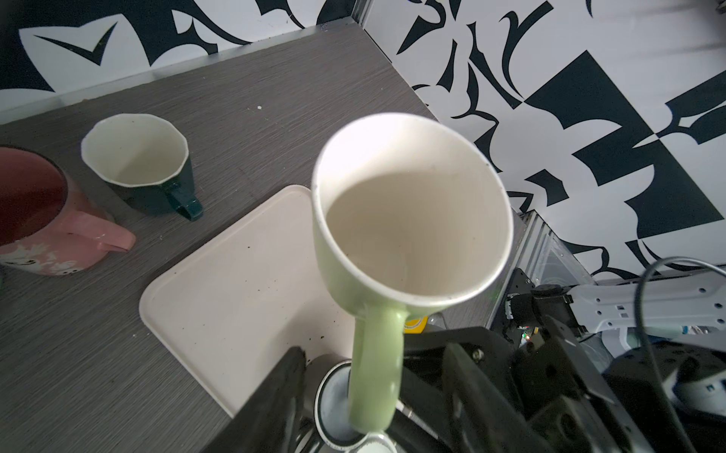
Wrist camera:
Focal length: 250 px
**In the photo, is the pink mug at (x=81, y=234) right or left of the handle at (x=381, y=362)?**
left

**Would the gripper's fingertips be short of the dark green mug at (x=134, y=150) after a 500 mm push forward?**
No

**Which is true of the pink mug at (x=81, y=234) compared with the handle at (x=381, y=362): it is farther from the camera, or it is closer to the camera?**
farther

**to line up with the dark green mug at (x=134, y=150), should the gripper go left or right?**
left

